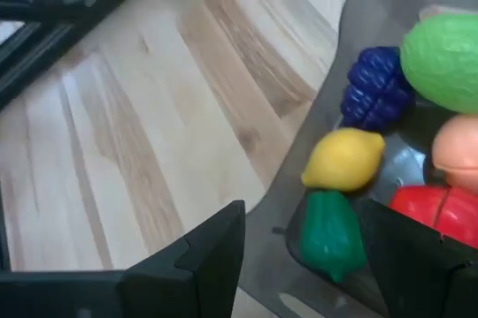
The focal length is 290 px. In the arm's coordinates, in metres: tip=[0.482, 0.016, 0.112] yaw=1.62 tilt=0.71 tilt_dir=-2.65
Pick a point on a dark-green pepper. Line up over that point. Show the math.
Dark-green pepper: at (327, 234)
Where the gripper would land: (335, 221)
Offset right in the picture ≈ -0.004 m
Offset up in the picture ≈ -0.008 m
Picture right, in the arm's axes = (cos(yaw), sin(yaw)) = (cos(1.62), sin(1.62)) = (-0.049, 0.999)
Picture up, in the arm's axes = (-sin(yaw), cos(yaw)) = (-0.999, -0.049)
Move = offset right × picture right + offset up × picture up = -0.004 × (-0.049, 0.999) + (-0.008) × (-0.999, -0.049) = (0.008, -0.004) m
Target = tip + move = (0.482, 0.016) + (0.008, -0.004) = (0.490, 0.012) m
Length of the move = √(0.008² + (-0.004)²) = 0.009 m
Lined up before moving (within 0.02 m)? 0.009 < 0.02, so yes
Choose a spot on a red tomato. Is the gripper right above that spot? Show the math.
Red tomato: at (447, 216)
Where the gripper would land: (335, 221)
Offset right in the picture ≈ 0.061 m
Offset up in the picture ≈ 0.001 m
Picture right, in the arm's axes = (cos(yaw), sin(yaw)) = (cos(1.62), sin(1.62)) = (-0.049, 0.999)
Picture up, in the arm's axes = (-sin(yaw), cos(yaw)) = (-0.999, -0.049)
Move = offset right × picture right + offset up × picture up = 0.061 × (-0.049, 0.999) + 0.001 × (-0.999, -0.049) = (-0.004, 0.061) m
Target = tip + move = (0.482, 0.016) + (-0.004, 0.061) = (0.478, 0.077) m
Length of the move = √((-0.004)² + 0.061²) = 0.061 m
Lined up (within 0.02 m)? 0.061 ≥ 0.02, so no
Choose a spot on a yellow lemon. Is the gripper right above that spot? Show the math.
Yellow lemon: at (343, 159)
Where the gripper would land: (335, 221)
Offset right in the picture ≈ 0.007 m
Offset up in the picture ≈ 0.041 m
Picture right, in the arm's axes = (cos(yaw), sin(yaw)) = (cos(1.62), sin(1.62)) = (-0.049, 0.999)
Picture up, in the arm's axes = (-sin(yaw), cos(yaw)) = (-0.999, -0.049)
Move = offset right × picture right + offset up × picture up = 0.007 × (-0.049, 0.999) + 0.041 × (-0.999, -0.049) = (-0.041, 0.005) m
Target = tip + move = (0.482, 0.016) + (-0.041, 0.005) = (0.441, 0.021) m
Length of the move = √((-0.041)² + 0.005²) = 0.041 m
Lined up (within 0.02 m)? 0.041 ≥ 0.02, so no
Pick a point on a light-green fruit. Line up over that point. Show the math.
Light-green fruit: at (470, 60)
Where the gripper would land: (335, 221)
Offset right in the picture ≈ 0.078 m
Offset up in the picture ≈ 0.078 m
Picture right, in the arm's axes = (cos(yaw), sin(yaw)) = (cos(1.62), sin(1.62)) = (-0.049, 0.999)
Picture up, in the arm's axes = (-sin(yaw), cos(yaw)) = (-0.999, -0.049)
Move = offset right × picture right + offset up × picture up = 0.078 × (-0.049, 0.999) + 0.078 × (-0.999, -0.049) = (-0.082, 0.074) m
Target = tip + move = (0.482, 0.016) + (-0.082, 0.074) = (0.400, 0.090) m
Length of the move = √((-0.082)² + 0.074²) = 0.110 m
Lined up before moving (within 0.02 m)? 0.110 ≥ 0.02, so no
